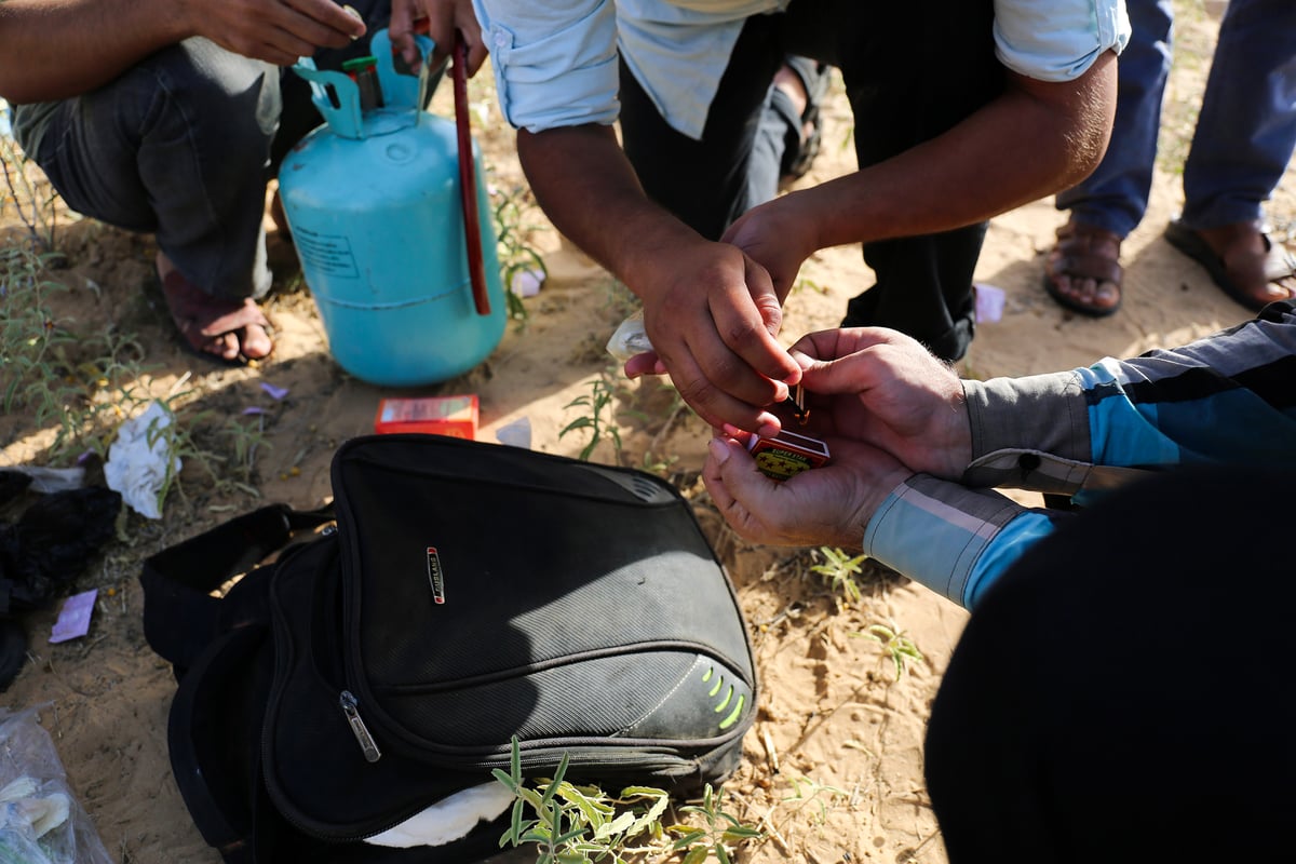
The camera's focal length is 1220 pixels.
[request] Compute the real length of the blue gas cylinder at pixel 390,231. Give it in meters. Round it.
[reply] 0.4m
[request] distance from the blue gas cylinder at pixel 390,231 to the red hose at pixel 469,177? Give it in meters. Round it.
[reply] 0.1m
[request] 0.1m of clearance, enough for the blue gas cylinder at pixel 390,231?
[reply] nope
[request] Checking: how far is the blue gas cylinder at pixel 390,231 from my camera right now? Give it in meters. Round it.
[reply] 1.3m
[request] depth of the red hose at pixel 469,177
Give it in meters. Round it.
[reply] 1.3m
